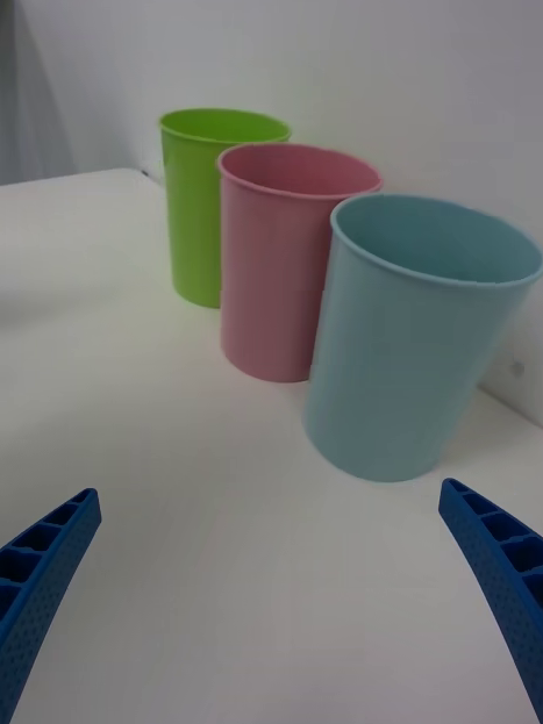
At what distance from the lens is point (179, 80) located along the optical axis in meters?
0.81

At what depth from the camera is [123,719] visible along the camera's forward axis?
281mm

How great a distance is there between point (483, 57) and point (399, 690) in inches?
22.05

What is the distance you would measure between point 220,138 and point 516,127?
372 millimetres

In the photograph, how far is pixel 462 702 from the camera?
0.31 m

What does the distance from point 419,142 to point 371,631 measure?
50.2 cm

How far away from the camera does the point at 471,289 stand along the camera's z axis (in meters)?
0.30

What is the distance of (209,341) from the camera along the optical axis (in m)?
0.59

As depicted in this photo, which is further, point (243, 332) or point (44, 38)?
point (44, 38)

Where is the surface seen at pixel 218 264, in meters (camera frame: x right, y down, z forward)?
(-0.070, -0.127, 0.599)

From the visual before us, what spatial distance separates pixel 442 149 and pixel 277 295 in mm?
254

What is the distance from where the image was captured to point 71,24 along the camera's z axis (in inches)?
40.49

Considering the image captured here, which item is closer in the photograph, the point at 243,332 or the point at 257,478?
the point at 257,478

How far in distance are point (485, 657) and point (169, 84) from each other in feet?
3.12

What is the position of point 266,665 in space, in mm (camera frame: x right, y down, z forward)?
(-3, 211, 312)

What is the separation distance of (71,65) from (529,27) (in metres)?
1.07

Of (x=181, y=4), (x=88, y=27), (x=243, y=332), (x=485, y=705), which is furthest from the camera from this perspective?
(x=88, y=27)

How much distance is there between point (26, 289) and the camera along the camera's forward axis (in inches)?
25.02

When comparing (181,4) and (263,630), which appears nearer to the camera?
(263,630)

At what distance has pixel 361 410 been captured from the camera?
401mm

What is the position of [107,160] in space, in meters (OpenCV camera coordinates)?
(-0.406, -0.499, 1.127)

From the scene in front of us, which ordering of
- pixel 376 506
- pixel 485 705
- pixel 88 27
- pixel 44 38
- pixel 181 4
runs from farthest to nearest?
pixel 44 38, pixel 88 27, pixel 181 4, pixel 376 506, pixel 485 705

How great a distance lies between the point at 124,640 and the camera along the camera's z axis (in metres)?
0.31
